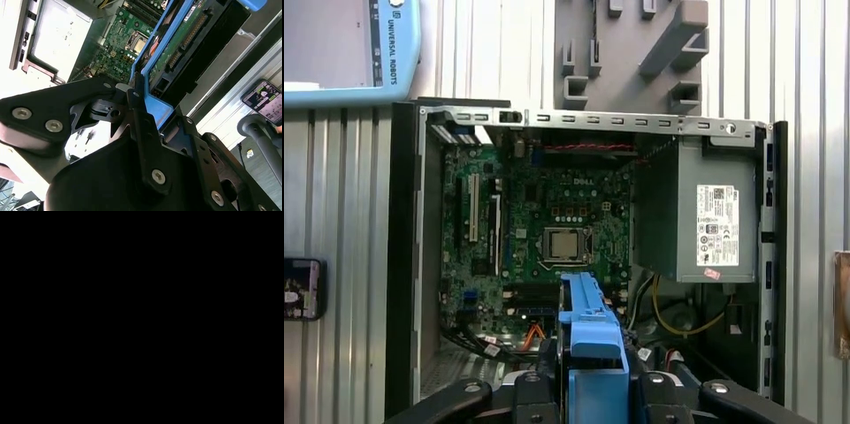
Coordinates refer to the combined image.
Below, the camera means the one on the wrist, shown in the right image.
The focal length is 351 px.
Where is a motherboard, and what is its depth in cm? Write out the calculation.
Pixel: (549, 230)
Edge pixels: (443, 238), (631, 243)
Size in the image = sqrt((631 - 443)^2 + (243 - 238)^2) = 188 px
True size: about 24.6 cm
Distance = focal length * true size / size in the image = 351 * 24.6 / 188 = 45.9 cm
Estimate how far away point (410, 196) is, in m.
0.29
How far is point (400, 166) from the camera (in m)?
0.29
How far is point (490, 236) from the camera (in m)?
0.38
